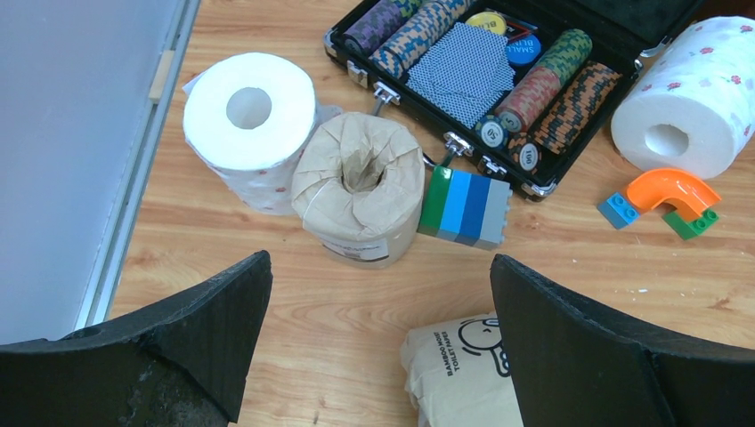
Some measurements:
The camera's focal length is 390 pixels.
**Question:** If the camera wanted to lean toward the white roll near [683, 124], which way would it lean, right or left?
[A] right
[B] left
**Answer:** A

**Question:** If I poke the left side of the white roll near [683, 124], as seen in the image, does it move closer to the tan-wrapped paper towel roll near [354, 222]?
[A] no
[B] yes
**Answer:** A

